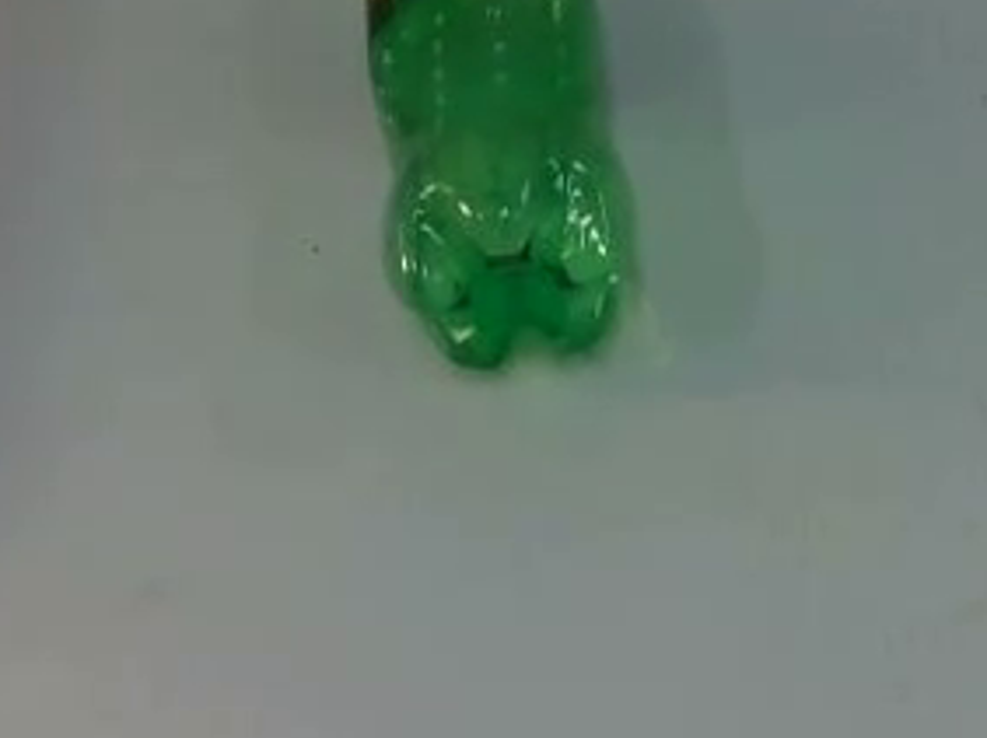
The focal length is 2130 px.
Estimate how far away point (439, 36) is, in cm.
54.5
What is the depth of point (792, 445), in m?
0.51
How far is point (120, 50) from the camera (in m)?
0.64
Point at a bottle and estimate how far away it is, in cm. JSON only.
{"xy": [512, 211], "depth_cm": 50.8}
